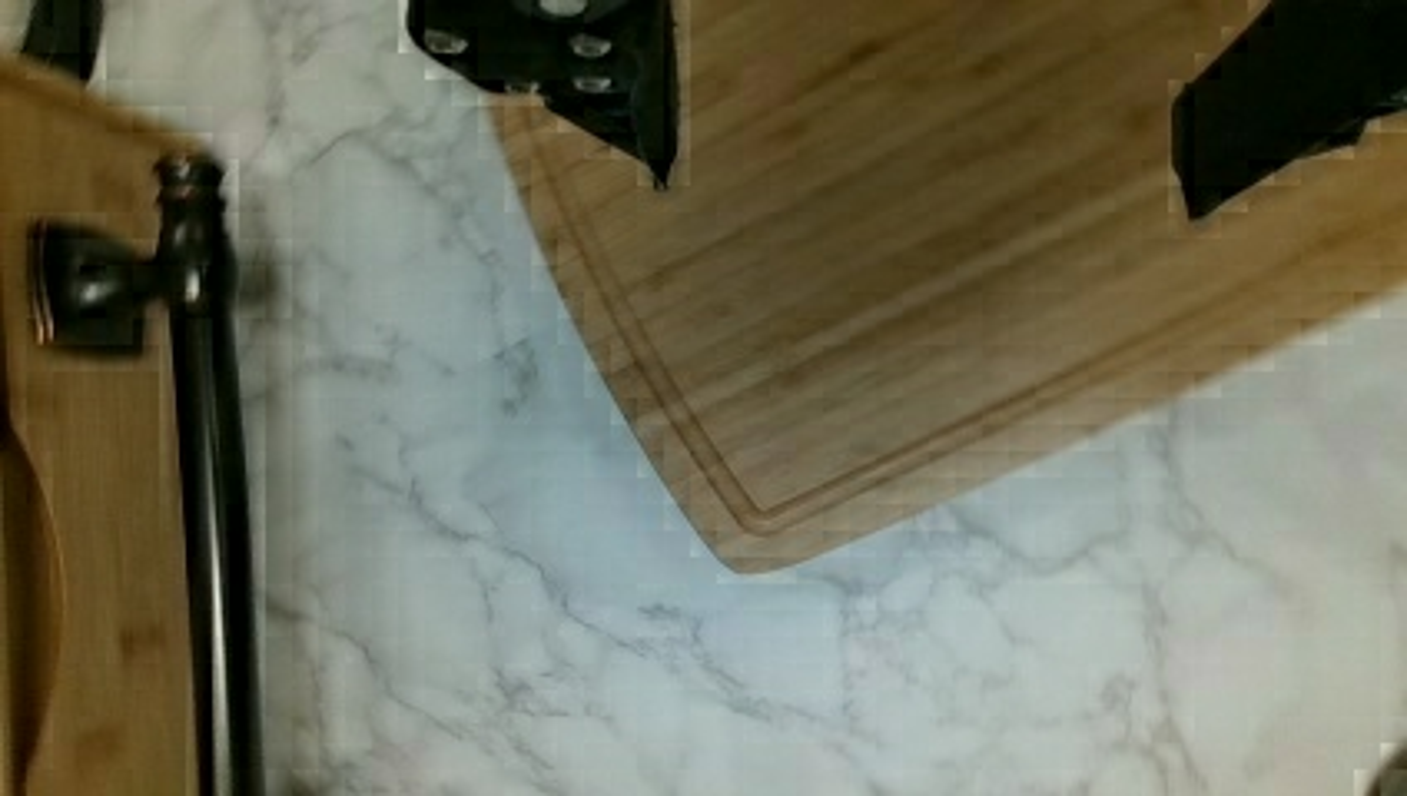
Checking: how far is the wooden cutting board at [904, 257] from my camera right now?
39.4 cm
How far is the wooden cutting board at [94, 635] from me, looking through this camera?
36.6 cm
